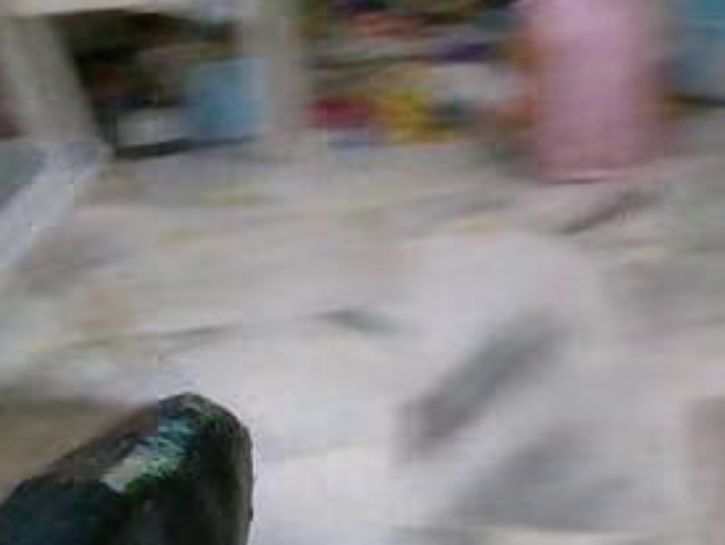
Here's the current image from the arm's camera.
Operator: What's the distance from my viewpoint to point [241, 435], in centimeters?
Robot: Approximately 10.5 cm.
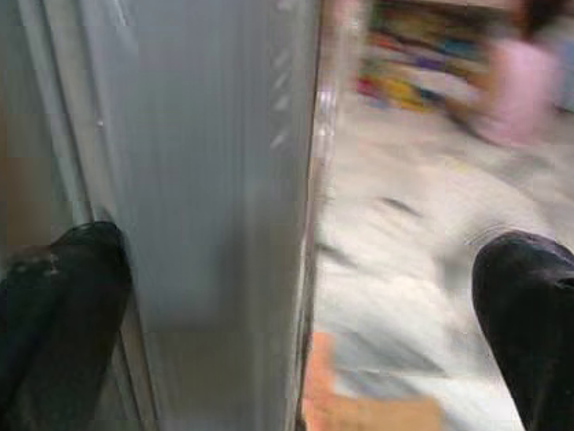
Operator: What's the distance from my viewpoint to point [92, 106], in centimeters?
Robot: Approximately 8.6 cm.
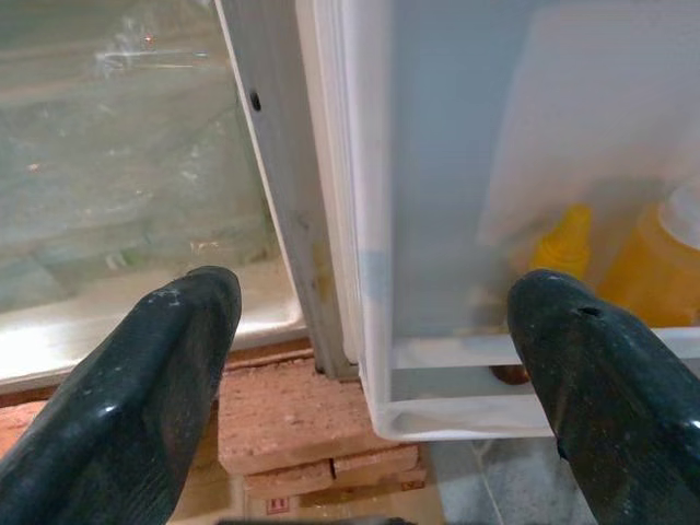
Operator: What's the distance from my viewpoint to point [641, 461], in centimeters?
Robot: Approximately 6.0 cm.
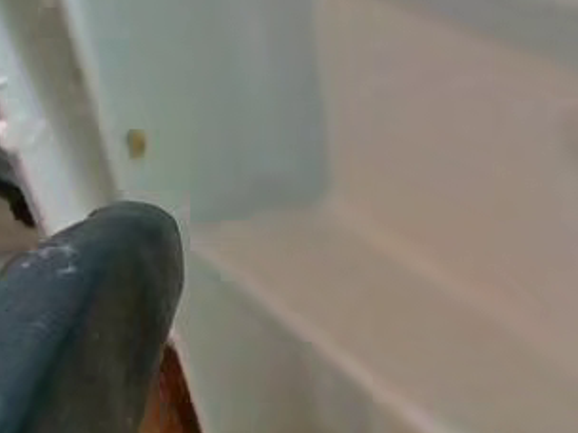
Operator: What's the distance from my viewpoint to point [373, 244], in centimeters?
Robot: Approximately 39.3 cm.
